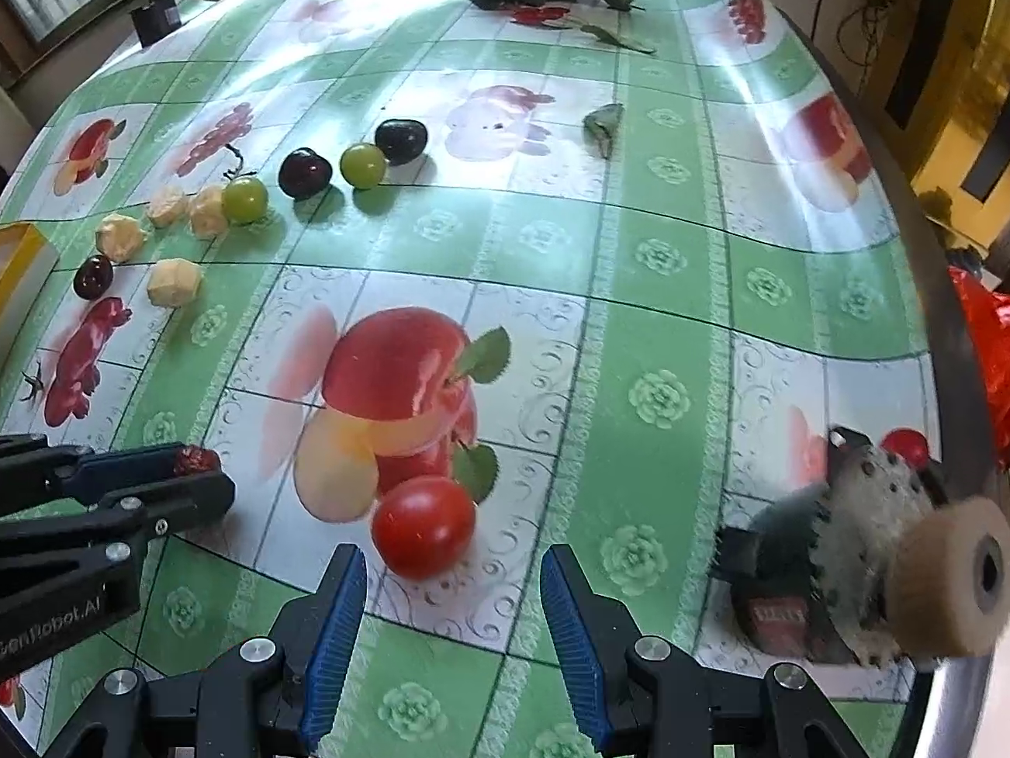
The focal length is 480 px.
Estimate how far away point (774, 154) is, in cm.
19.0
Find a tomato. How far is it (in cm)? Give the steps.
Location: (426, 517)
Endpoints: (379, 552), (470, 498)
Size in pixels = sqrt((470 - 379)^2 + (552 - 498)^2) = 106 px
Real size: about 3.1 cm
Distance from the camera = focal length * real size / size in pixels = 480 * 3.1 / 106 = 14.0 cm
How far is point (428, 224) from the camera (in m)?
0.208
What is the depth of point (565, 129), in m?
0.221
